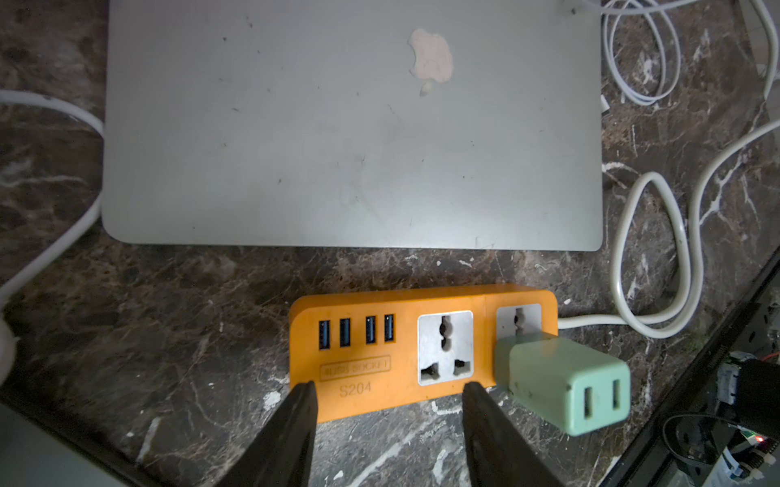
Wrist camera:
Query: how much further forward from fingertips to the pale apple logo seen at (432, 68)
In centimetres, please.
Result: ~12.7 cm
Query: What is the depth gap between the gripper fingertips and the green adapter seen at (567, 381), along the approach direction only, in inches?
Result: ~0.6 in
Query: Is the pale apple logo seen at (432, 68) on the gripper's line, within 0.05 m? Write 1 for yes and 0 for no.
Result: 0
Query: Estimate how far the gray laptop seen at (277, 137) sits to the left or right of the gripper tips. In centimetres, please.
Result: 5.3 cm to the left
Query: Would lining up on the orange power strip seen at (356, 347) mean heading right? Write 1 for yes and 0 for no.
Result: 0
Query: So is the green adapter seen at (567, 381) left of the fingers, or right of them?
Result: Right
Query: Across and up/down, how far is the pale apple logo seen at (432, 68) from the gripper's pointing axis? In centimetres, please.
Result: 2.7 cm to the right, 10.2 cm up
